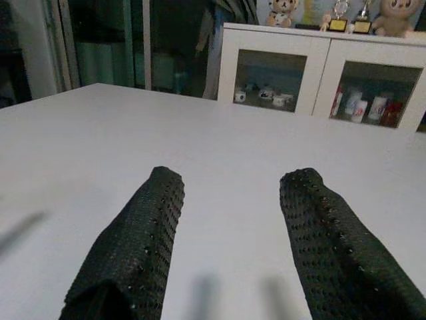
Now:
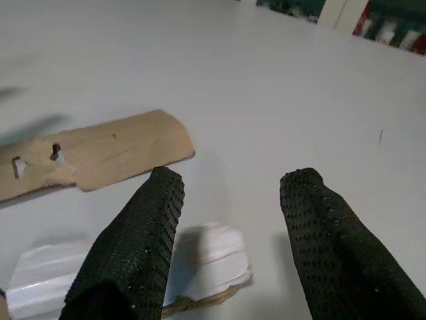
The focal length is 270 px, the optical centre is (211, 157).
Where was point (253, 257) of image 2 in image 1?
out of view
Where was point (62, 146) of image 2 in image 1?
out of view
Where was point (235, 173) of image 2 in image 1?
out of view
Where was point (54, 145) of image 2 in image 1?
out of view
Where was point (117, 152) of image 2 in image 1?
out of view
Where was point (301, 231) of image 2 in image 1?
on the gripper
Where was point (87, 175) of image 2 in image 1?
out of view
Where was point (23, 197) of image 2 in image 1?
out of view
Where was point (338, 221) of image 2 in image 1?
on the gripper
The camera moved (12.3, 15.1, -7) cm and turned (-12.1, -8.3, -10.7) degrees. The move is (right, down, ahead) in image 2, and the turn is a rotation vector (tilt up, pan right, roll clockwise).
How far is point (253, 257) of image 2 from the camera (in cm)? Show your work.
In image 1: out of view, so can't triangulate
Depth by eye ≈ 13.6 cm
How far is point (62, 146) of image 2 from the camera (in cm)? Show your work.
In image 1: out of view, so can't triangulate
Depth by eye ≈ 17.0 cm
